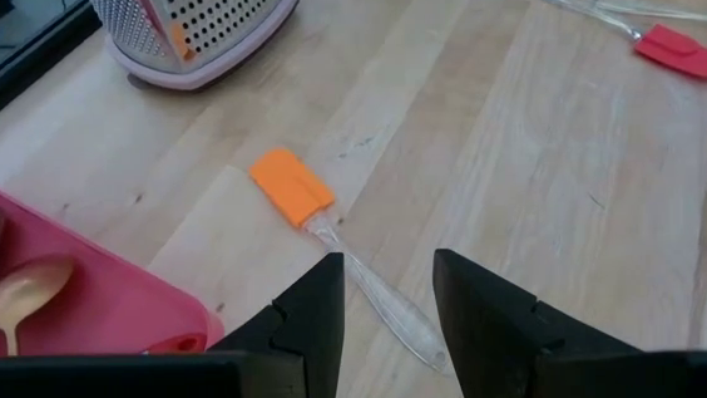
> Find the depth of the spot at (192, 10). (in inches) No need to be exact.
11 inches.
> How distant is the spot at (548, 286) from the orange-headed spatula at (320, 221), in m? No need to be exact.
0.14 meters.
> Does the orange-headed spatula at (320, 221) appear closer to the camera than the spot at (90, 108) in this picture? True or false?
True.
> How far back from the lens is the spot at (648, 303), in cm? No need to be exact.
22 centimeters.
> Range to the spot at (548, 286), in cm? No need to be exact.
23 centimeters.
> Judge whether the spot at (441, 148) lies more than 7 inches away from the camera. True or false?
True.
